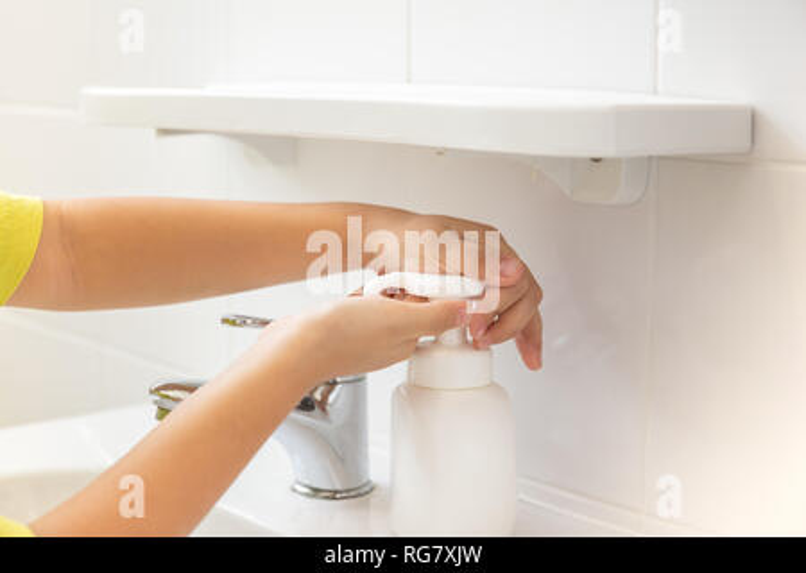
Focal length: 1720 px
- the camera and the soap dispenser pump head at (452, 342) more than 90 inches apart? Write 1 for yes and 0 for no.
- 0
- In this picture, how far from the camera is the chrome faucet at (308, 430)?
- 121.1 centimetres
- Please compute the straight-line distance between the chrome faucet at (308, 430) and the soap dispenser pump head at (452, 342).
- 18.5 centimetres
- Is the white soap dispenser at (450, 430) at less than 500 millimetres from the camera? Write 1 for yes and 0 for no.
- 0
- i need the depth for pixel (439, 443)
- 106.4 centimetres
